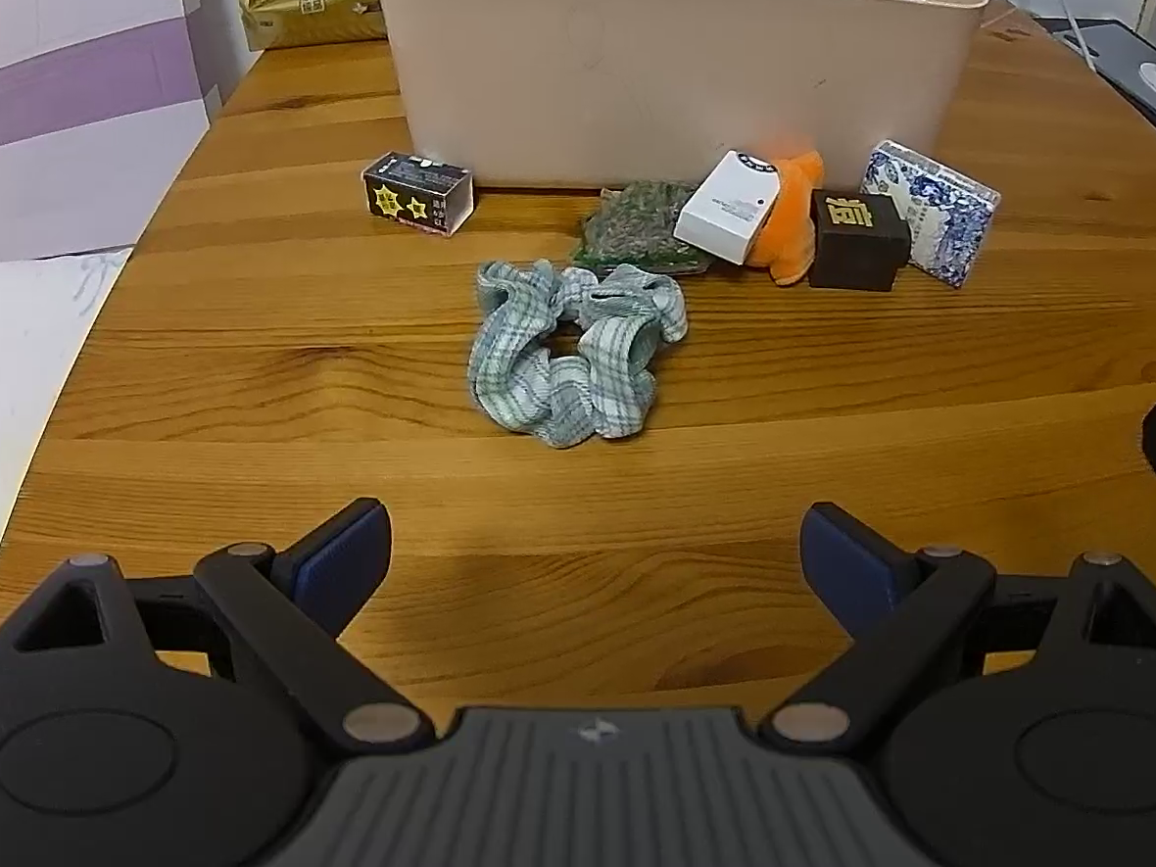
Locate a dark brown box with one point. <857, 238>
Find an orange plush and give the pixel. <793, 219>
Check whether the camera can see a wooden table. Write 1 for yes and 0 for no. 1
